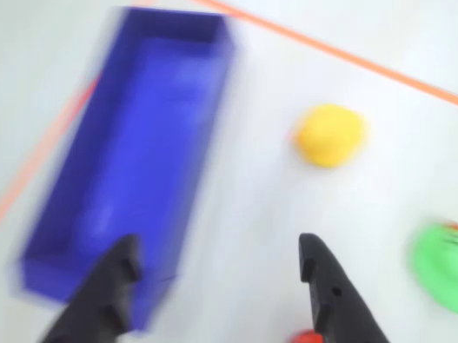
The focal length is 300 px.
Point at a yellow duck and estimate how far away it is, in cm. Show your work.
Location: (331, 132)
Opposite edges: (306, 159), (351, 111)
Apparent size = sqrt((351 - 306)**2 + (159 - 111)**2) = 66 px
Real size ~ 6.1 cm
Depth = focal length * real size / apparent size = 300 * 6.1 / 66 = 27.7 cm
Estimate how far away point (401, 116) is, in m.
0.281
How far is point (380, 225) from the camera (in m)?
0.245
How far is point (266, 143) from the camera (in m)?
0.297
